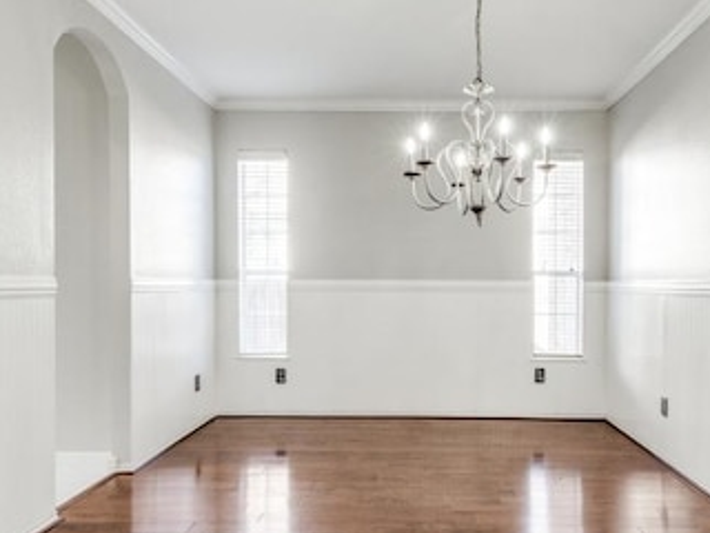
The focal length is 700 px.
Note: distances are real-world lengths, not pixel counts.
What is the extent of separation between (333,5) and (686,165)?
2.26m

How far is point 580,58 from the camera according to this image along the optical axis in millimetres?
4751

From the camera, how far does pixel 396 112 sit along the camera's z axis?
5962mm

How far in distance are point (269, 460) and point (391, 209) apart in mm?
2440

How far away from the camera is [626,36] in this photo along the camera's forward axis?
430 cm

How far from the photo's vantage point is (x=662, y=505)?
11.3ft

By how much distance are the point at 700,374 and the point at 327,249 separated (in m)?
3.23

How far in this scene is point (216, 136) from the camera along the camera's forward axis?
6100 millimetres

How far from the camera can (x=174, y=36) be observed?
14.9 ft

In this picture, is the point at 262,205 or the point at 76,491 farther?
the point at 262,205

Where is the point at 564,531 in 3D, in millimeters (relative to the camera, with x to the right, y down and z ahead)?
(965, 1217, 3090)

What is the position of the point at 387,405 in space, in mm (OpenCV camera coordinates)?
(289, 1198, 5951)

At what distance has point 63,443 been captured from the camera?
448 centimetres

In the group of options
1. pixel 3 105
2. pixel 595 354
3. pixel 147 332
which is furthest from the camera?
pixel 595 354

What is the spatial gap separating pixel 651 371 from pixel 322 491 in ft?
7.87

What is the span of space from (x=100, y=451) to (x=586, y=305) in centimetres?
388

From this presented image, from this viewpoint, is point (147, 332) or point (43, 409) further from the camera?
point (147, 332)

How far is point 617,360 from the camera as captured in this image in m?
5.38

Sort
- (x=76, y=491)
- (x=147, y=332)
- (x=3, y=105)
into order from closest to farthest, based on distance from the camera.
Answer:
(x=3, y=105)
(x=76, y=491)
(x=147, y=332)

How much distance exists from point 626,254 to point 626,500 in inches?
88.5

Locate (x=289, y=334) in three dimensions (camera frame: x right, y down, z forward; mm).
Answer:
(-546, 589, 6032)

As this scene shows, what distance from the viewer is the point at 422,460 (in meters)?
4.45

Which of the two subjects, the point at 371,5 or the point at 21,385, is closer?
the point at 21,385
